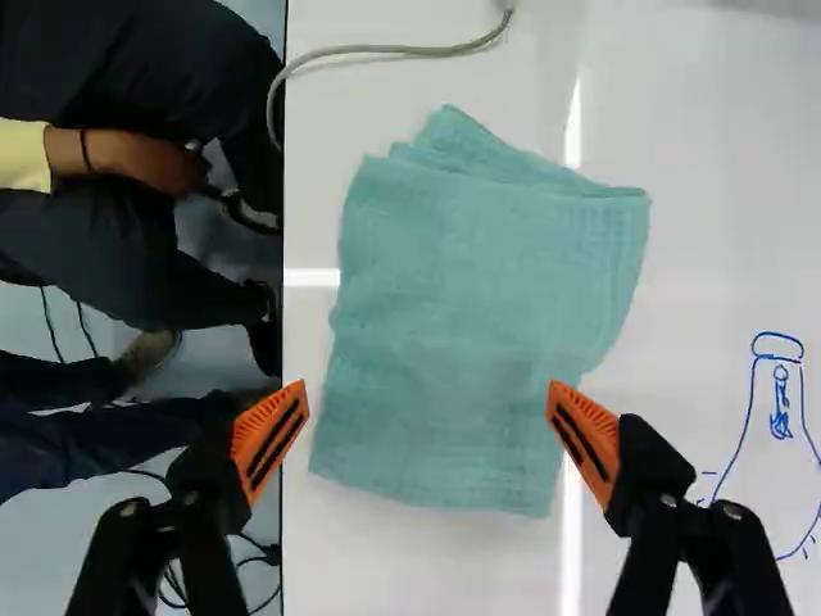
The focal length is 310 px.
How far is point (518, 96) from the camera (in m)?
0.216
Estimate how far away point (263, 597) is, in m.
0.968
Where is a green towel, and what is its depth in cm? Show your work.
Location: (491, 262)
Endpoints: (405, 502), (521, 152)
Apparent size = √((521 − 405)² + (502 − 152)²) = 369 px
Actual size ≈ 23.7 cm
Depth = focal length × actual size / apparent size = 310 × 23.7 / 369 = 19.9 cm
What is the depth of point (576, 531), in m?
0.207
